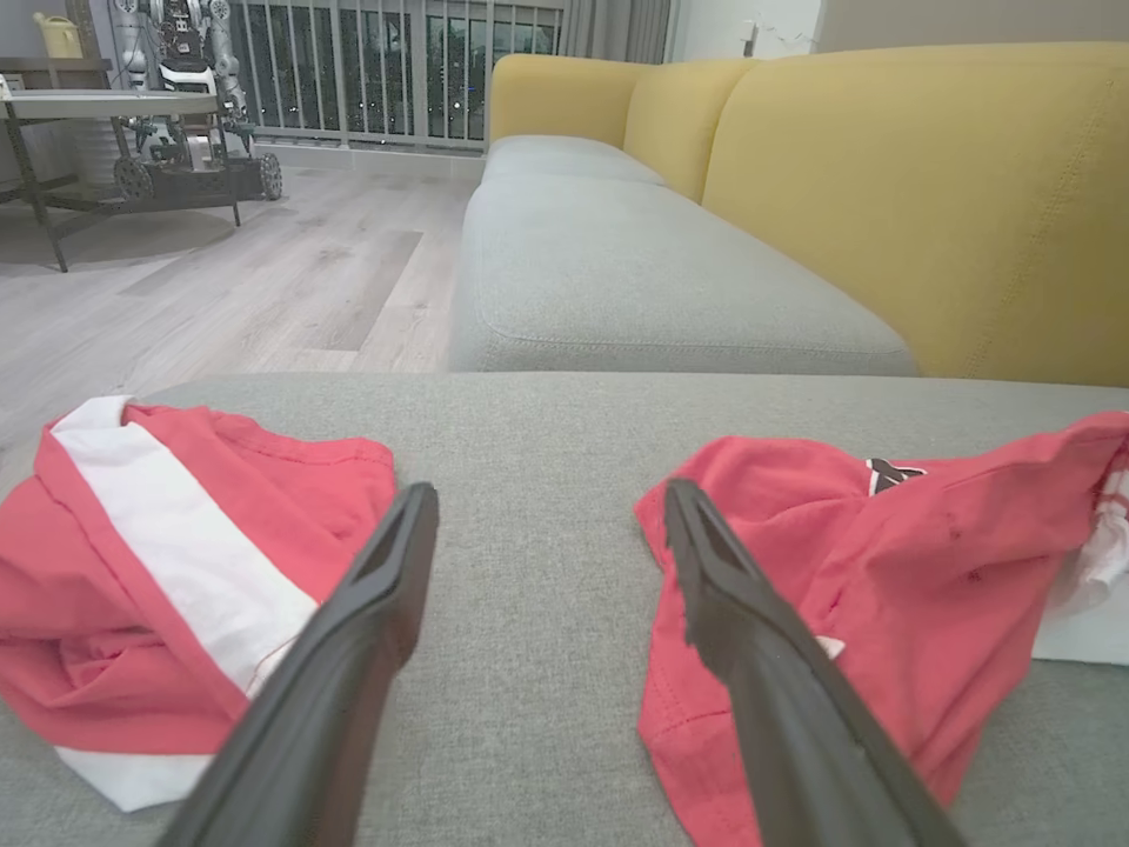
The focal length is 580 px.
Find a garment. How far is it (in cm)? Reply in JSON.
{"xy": [157, 560], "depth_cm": 20.0}
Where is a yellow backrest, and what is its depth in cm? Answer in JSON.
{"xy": [1020, 186], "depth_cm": 60.7}
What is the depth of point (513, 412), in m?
0.398
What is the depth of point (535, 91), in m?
2.541
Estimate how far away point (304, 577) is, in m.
0.210
